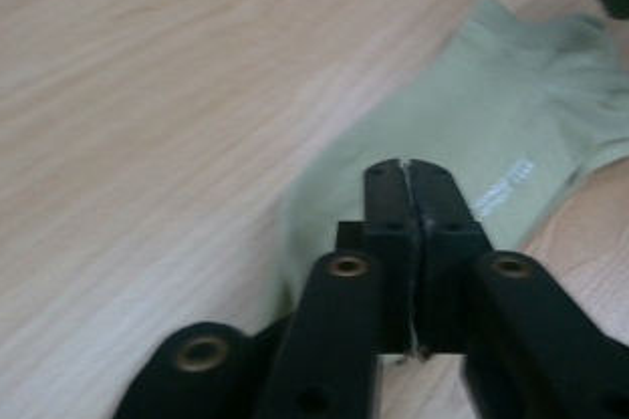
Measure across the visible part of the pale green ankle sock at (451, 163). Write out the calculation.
Real size: about 8.1 cm
Opposite edges: (390, 100), (524, 239)
Apparent size = sqrt((524 - 390)^2 + (239 - 100)^2) = 193 px
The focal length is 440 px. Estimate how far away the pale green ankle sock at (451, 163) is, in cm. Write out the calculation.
Depth = focal length * real size / apparent size = 440 * 8.1 / 193 = 18.5 cm
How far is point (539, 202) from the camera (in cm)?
17.4
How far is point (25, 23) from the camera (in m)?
0.211
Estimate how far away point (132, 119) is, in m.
0.188
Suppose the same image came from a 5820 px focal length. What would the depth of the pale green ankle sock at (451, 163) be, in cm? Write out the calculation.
Depth = focal length * real size / apparent size = 5820 * 8.1 / 193 = 244.3 cm
